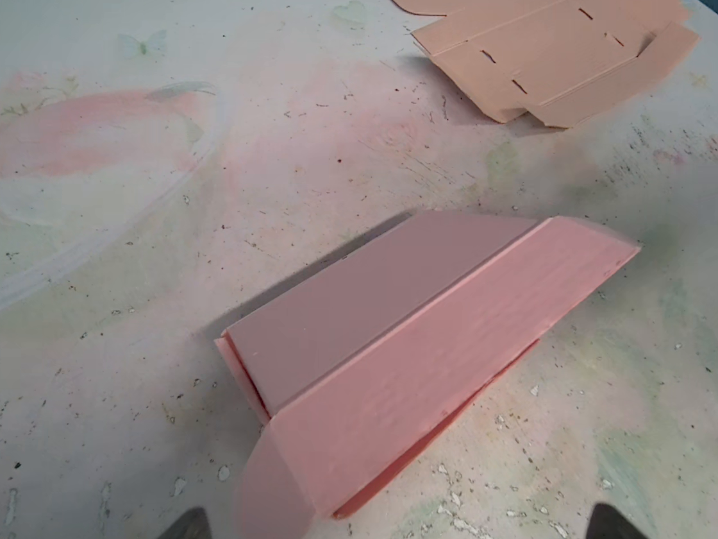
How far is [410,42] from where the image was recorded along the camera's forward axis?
0.426 m

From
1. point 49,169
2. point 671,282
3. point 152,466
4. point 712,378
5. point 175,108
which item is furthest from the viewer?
point 175,108

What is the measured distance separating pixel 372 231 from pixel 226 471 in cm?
17.2

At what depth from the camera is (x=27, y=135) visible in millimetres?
356

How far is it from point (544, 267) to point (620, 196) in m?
0.239

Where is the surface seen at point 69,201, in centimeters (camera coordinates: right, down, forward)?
(-20.6, -4.6, 33.0)

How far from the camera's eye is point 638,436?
0.259m

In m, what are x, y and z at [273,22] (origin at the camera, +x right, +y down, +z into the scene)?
(-0.081, -0.224, 0.432)

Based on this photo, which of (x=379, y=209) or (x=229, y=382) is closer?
(x=229, y=382)

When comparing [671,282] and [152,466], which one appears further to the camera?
[671,282]

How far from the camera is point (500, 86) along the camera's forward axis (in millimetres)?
399

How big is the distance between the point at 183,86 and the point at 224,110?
0.145 feet

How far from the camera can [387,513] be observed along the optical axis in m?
0.239

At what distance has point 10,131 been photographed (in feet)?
1.177

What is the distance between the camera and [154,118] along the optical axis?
0.369 m

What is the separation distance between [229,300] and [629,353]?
10.89 inches

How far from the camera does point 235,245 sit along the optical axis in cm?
31.5

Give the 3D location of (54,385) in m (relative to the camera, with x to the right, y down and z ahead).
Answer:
(-0.177, 0.064, 0.269)

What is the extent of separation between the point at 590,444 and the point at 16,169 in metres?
0.438

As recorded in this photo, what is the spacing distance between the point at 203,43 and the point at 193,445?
0.331 m

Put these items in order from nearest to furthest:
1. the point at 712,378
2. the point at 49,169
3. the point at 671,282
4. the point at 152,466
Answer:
the point at 152,466 → the point at 712,378 → the point at 671,282 → the point at 49,169

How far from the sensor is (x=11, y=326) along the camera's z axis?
286 mm
